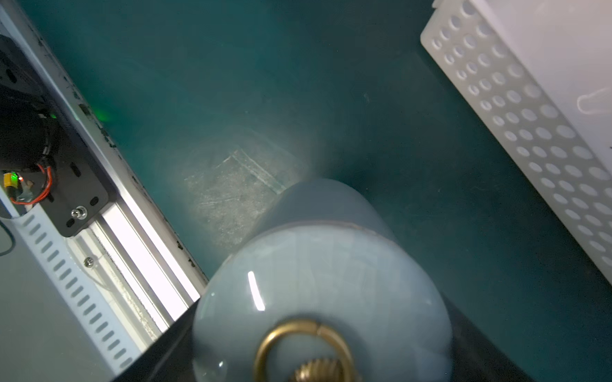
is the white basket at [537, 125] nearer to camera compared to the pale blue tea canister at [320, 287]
no
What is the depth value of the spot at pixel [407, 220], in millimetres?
216
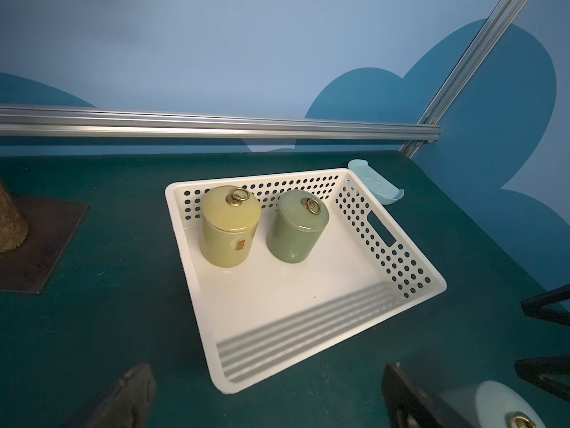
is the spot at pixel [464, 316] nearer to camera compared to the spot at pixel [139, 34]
no
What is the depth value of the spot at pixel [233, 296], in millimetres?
317
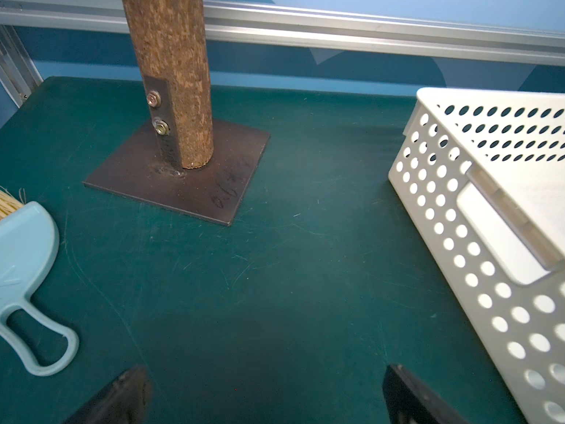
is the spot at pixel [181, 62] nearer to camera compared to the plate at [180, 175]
yes
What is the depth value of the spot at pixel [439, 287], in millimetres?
196
